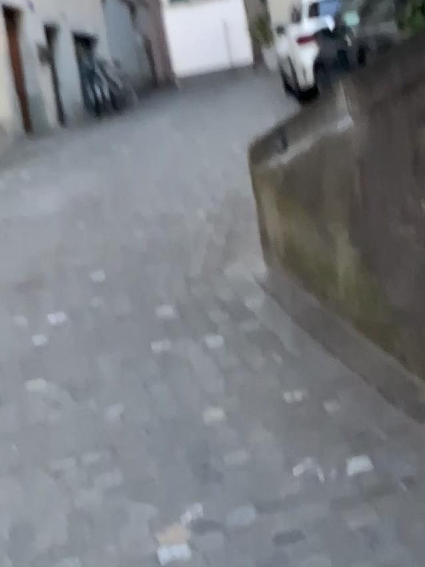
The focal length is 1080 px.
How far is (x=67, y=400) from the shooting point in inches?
170

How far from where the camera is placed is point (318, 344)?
4.39 m

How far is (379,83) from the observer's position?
13.3 ft

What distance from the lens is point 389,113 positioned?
3918 millimetres

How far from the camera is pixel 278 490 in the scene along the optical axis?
3.27 metres

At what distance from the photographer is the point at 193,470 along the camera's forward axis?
3508 mm

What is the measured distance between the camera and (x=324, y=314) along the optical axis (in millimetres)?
4645

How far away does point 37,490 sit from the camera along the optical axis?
3.54 meters
